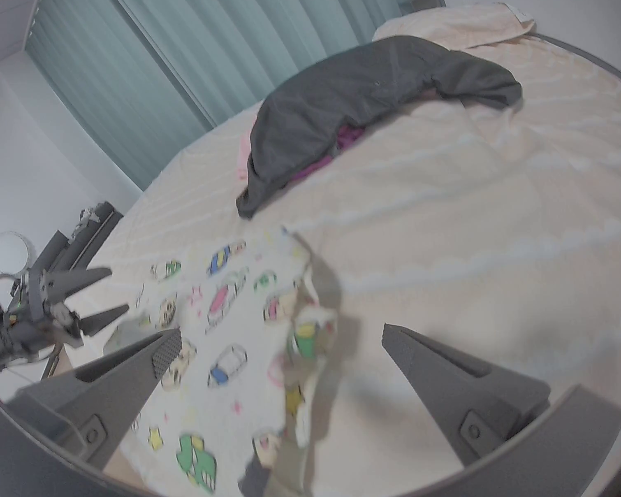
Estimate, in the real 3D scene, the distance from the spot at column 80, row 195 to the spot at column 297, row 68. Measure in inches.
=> Approx. 110.6 in
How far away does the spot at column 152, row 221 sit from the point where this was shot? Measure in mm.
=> Approx. 556 mm
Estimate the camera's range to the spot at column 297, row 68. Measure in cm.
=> Approx. 107.5 cm
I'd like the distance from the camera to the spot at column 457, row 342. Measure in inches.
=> Approx. 4.7 in
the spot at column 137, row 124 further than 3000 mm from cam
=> No
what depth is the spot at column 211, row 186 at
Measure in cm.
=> Approx. 47.6 cm
